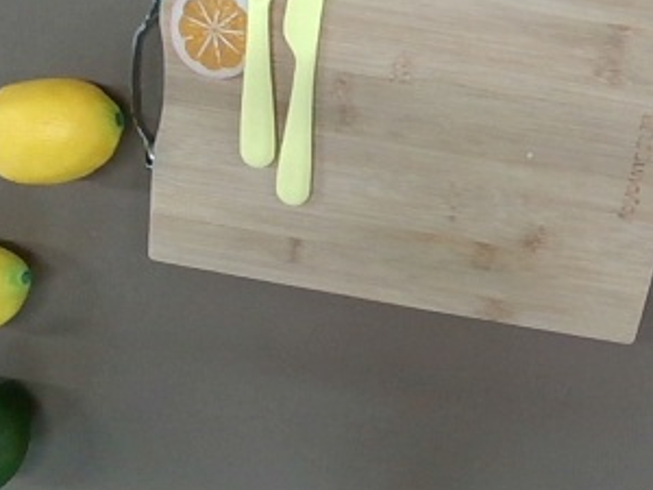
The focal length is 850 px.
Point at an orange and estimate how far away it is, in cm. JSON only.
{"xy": [207, 9], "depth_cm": 50.2}
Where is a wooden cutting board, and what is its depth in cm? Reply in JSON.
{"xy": [508, 90], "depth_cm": 51.1}
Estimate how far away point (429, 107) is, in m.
0.518
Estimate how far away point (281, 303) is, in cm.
57.5
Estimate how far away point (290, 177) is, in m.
0.533
